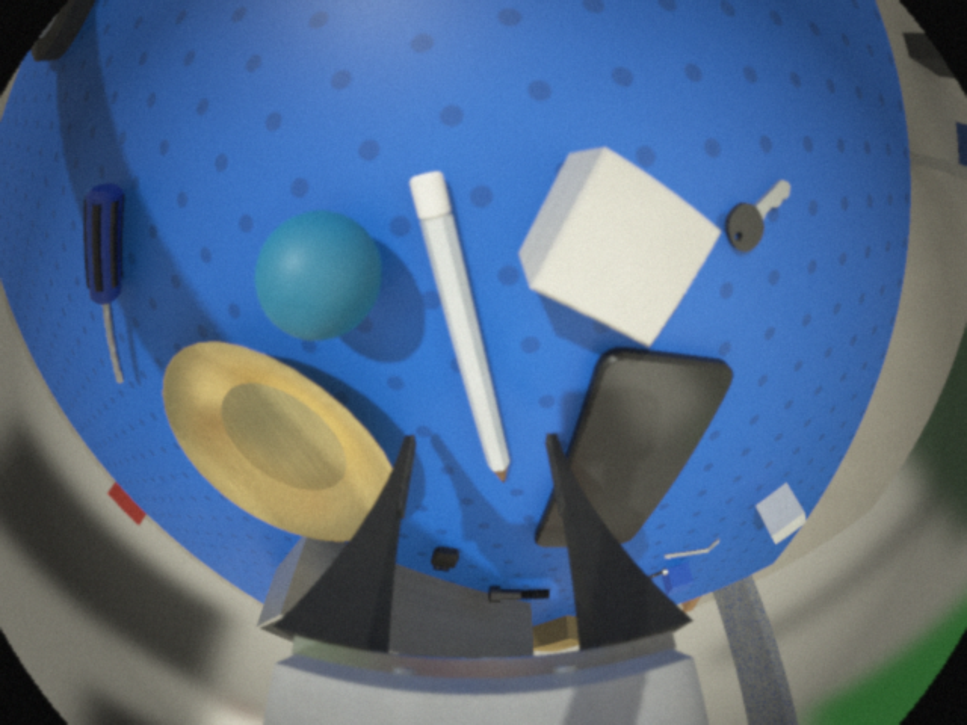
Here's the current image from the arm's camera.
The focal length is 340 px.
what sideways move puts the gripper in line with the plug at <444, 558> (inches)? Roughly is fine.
left 1
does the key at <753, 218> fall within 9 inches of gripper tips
yes
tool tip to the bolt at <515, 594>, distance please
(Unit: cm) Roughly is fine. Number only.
20
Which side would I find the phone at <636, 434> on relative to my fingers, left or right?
right
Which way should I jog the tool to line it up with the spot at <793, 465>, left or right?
right
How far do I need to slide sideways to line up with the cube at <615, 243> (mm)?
right 31
